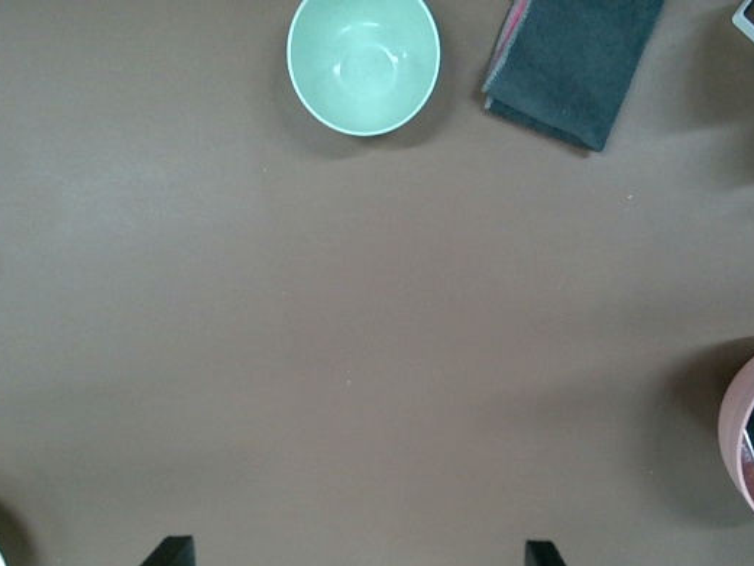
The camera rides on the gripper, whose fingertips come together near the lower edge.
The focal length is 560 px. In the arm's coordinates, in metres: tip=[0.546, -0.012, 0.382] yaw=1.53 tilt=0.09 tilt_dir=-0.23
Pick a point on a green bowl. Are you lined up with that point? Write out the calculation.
Green bowl: pixel (363, 57)
Where the gripper would land: (392, 332)
Error right in the image ≈ -0.021 m
Error up in the image ≈ 0.241 m
Image right, in the arm's axes = (cos(yaw), sin(yaw)) = (cos(1.53), sin(1.53)) = (0.041, 0.999)
Image up, in the arm's axes = (-sin(yaw), cos(yaw)) = (-0.999, 0.041)
Move = error right · image right + error up · image up = -0.021 · (0.041, 0.999) + 0.241 · (-0.999, 0.041) = (-0.242, -0.011) m
New position = tip + move = (0.546, -0.012) + (-0.242, -0.011) = (0.304, -0.023) m
Length of the move = √((-0.242)² + (-0.011)²) = 0.242 m
Lined up (within 0.02 m)? 0.242 ≥ 0.02, so no
